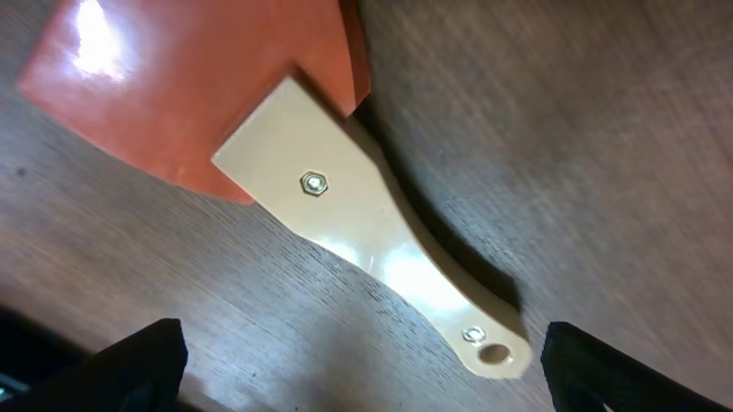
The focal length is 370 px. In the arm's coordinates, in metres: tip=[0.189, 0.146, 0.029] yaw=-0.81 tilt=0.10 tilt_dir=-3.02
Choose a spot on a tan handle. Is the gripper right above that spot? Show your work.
Tan handle: pixel (309, 167)
Where the gripper would land: (368, 277)
Error right in the image ≈ -0.016 m
Error up in the image ≈ 0.037 m
Image right, in the arm's axes = (cos(yaw), sin(yaw)) = (cos(-0.81), sin(-0.81)) = (0.689, -0.724)
Image up, in the arm's axes = (-sin(yaw), cos(yaw)) = (0.724, 0.689)
Move = error right × image right + error up × image up = -0.016 × (0.689, -0.724) + 0.037 × (0.724, 0.689) = (0.016, 0.037) m
Target = tip + move = (0.189, 0.146) + (0.016, 0.037) = (0.205, 0.183) m
Distance to move = √(0.016² + 0.037²) = 0.040 m
Lined up (within 0.02 m)? 0.040 ≥ 0.02, so no
